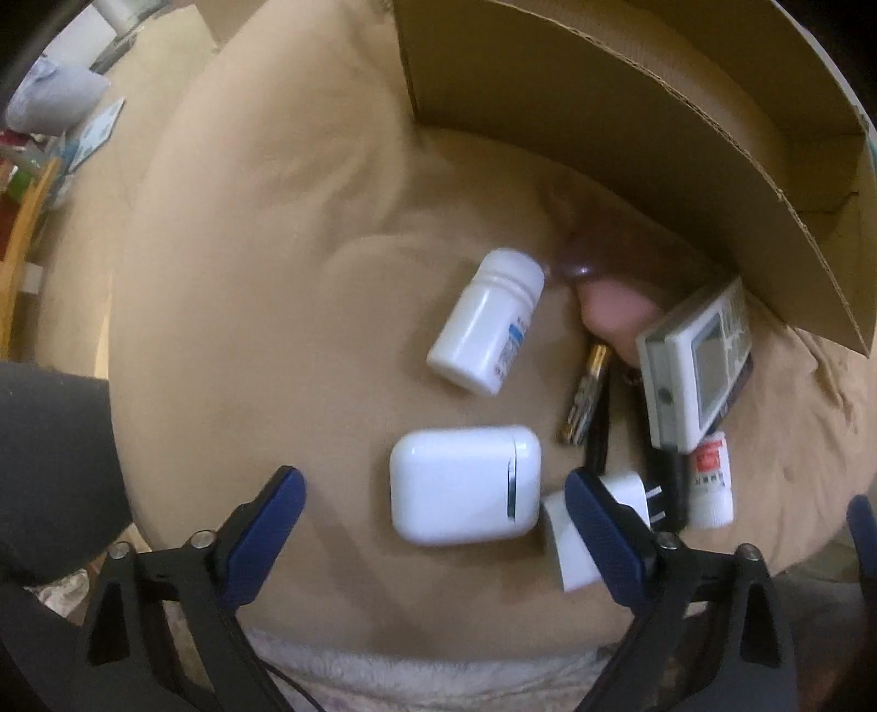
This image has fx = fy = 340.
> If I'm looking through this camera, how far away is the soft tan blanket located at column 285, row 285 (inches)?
approx. 4.7 inches
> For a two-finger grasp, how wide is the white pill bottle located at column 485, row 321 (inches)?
approx. 1.0 inches
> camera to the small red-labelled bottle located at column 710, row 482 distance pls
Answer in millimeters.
approx. 116 millimeters
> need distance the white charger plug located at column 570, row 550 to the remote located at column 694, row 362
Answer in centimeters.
approx. 8.1 centimeters
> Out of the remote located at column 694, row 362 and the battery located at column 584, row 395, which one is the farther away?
the battery
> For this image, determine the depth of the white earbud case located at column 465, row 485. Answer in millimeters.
approx. 108 millimeters
